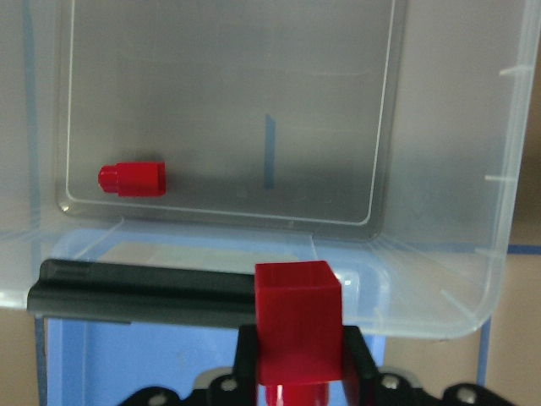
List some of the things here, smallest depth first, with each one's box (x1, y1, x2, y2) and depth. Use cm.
1. black plastic bar: [28, 260, 255, 328]; 22.9 cm
2. clear plastic bin: [0, 0, 541, 338]; 39.0 cm
3. blue plastic tray: [47, 320, 385, 406]; 41.4 cm

